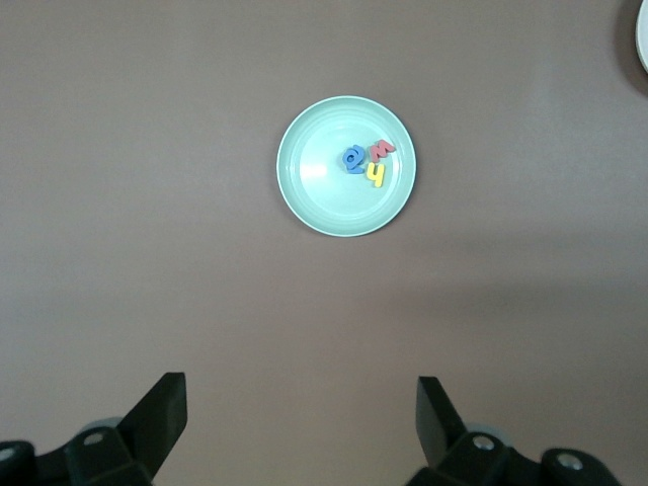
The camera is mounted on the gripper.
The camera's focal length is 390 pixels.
Edge to edge, how wide is the green plate @ [340, 203]? Tell me briefly.
Somewhere near 198 mm.

